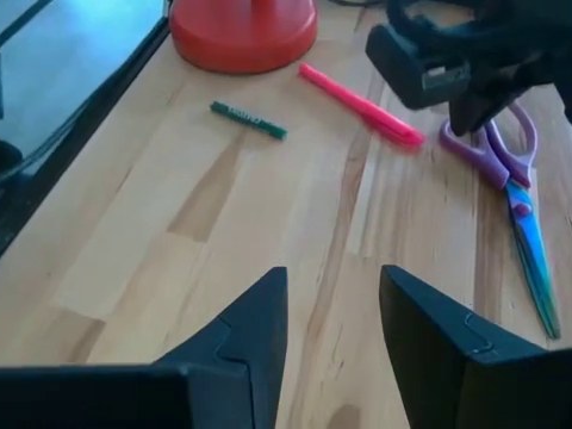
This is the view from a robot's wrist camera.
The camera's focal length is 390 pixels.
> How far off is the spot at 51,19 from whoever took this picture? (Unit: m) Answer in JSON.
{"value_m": 1.939}
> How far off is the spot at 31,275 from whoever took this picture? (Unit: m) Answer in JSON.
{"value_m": 0.264}
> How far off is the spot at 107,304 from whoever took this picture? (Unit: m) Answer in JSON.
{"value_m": 0.252}
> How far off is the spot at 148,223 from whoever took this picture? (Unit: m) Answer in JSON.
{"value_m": 0.285}
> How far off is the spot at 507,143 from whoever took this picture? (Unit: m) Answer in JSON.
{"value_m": 0.320}
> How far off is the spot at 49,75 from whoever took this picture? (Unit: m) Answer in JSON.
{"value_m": 1.695}
